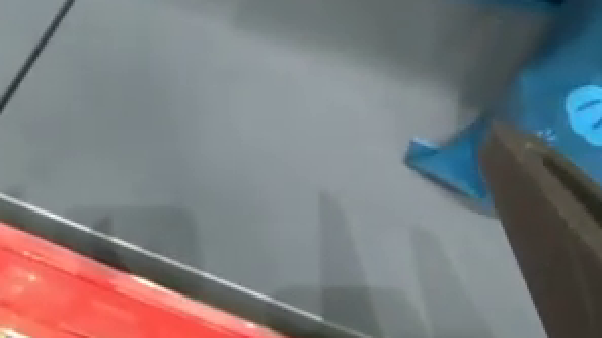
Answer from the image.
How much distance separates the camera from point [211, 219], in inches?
9.1 inches
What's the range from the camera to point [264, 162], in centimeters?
24.9 centimeters
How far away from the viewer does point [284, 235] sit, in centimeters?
23.5 centimeters
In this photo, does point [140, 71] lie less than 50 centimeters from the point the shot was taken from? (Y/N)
Y
